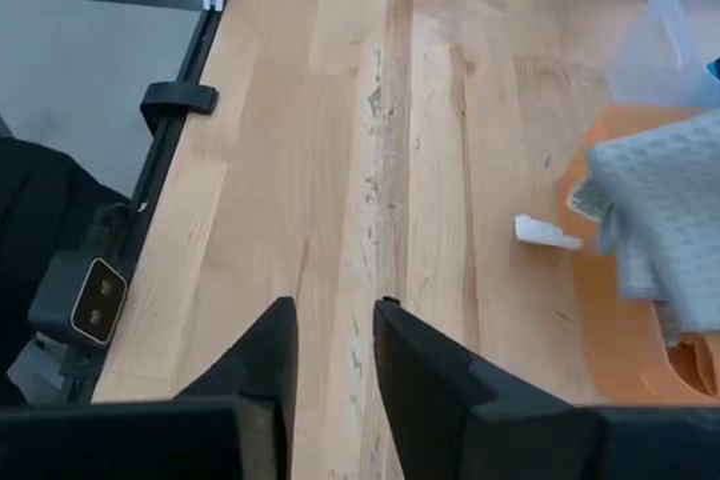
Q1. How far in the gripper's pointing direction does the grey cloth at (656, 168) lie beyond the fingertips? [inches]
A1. The grey cloth at (656, 168): 4.3 in.

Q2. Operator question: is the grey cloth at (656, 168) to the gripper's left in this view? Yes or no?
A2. no

